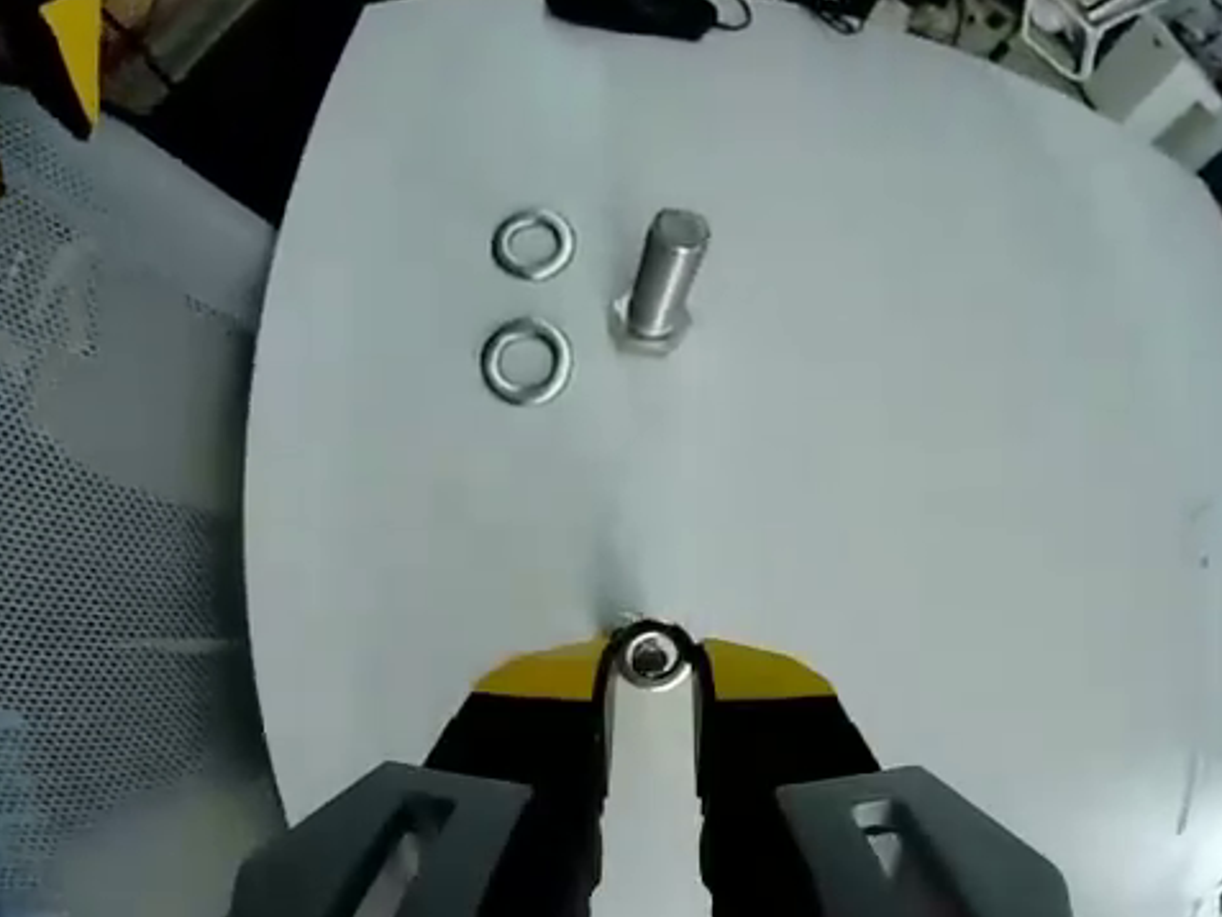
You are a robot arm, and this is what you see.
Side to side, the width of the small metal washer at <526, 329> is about 3.5cm.
